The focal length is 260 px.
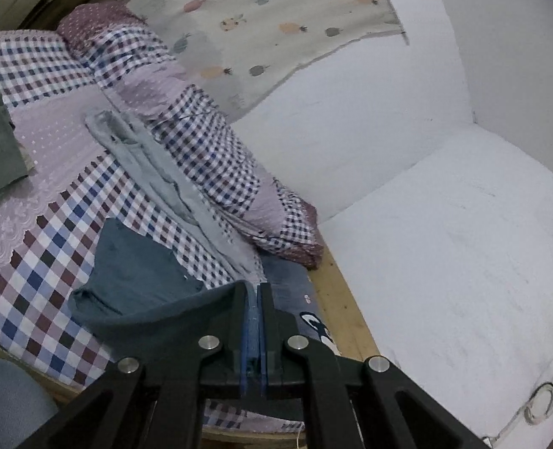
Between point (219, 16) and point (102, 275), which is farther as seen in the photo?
point (219, 16)

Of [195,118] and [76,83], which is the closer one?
[76,83]

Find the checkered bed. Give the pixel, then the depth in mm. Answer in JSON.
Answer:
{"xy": [43, 243], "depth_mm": 307}

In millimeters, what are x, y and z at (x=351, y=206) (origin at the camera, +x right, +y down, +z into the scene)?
(623, -143, 2092)

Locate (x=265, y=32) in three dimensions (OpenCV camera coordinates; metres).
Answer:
(-0.033, -1.114, 1.214)

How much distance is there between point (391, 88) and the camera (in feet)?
5.14

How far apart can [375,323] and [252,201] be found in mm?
985

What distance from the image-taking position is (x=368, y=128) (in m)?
1.73

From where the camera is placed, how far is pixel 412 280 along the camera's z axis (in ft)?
4.64

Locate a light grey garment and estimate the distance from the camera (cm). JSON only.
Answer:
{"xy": [154, 167], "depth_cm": 82.1}

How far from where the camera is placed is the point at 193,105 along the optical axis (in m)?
1.04

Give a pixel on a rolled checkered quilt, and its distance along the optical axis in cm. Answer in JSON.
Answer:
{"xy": [213, 158], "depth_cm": 112.9}

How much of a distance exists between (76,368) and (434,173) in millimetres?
2333

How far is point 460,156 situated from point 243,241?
1920 millimetres

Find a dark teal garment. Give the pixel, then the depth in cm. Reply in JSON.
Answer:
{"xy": [136, 281], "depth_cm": 48.9}

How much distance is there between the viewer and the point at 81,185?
463 mm

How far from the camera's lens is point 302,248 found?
5.174 ft

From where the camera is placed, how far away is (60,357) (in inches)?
10.53

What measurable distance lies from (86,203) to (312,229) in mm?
1349

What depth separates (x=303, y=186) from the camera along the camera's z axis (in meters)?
1.89

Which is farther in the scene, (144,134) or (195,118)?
(195,118)
